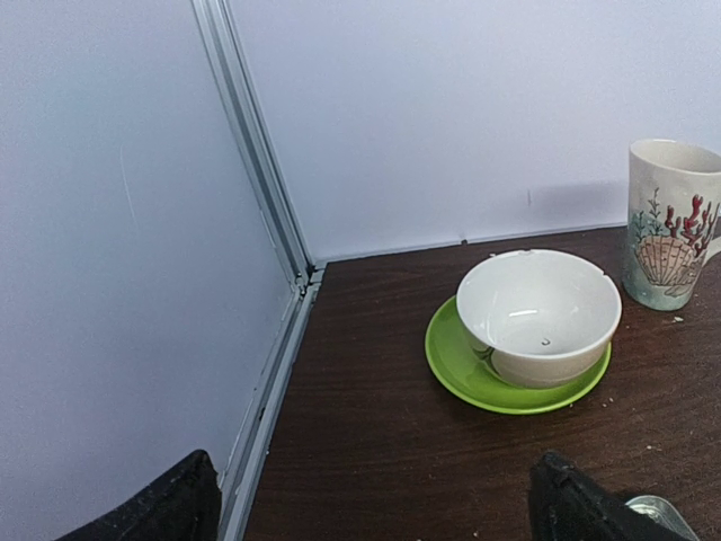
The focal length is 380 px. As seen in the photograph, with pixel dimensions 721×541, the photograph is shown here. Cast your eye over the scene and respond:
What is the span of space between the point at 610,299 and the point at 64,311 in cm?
34.9

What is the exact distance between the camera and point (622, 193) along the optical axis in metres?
0.417

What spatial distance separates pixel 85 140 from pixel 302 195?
304 mm

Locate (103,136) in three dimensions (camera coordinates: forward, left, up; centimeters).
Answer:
(20.8, 18.8, 10.2)

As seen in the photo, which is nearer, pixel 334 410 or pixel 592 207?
pixel 334 410

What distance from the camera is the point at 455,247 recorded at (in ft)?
1.501

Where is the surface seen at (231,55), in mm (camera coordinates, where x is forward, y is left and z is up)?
(363, 159, 259)

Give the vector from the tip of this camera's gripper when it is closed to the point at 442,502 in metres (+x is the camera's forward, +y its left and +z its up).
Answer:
(0.113, -0.044, -0.084)

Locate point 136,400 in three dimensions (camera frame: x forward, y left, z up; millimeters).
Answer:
(217, 159, -81)

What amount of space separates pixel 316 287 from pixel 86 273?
0.289 m

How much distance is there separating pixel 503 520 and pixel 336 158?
1.340 feet

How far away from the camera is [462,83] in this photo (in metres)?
0.379

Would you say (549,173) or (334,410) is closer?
(334,410)

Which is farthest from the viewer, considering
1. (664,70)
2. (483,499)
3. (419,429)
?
(664,70)

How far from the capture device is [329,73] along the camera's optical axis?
1.274 ft

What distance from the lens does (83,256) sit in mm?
191

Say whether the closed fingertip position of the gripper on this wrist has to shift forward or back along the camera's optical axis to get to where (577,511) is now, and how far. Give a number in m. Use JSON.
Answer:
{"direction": "back", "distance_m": 0.027}

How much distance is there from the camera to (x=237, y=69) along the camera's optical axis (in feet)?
1.218

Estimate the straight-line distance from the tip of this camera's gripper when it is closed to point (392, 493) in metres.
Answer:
0.152

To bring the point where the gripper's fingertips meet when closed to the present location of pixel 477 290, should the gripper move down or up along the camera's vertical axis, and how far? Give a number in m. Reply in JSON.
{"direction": "up", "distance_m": 0.046}

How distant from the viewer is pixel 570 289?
271 mm

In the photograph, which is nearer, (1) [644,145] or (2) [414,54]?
(1) [644,145]

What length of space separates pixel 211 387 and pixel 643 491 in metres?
0.340

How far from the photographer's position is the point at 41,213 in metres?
0.158

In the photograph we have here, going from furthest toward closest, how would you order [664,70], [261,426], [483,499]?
[664,70] > [261,426] > [483,499]

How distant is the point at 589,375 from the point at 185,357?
1.014 feet

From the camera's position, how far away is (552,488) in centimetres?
7.8
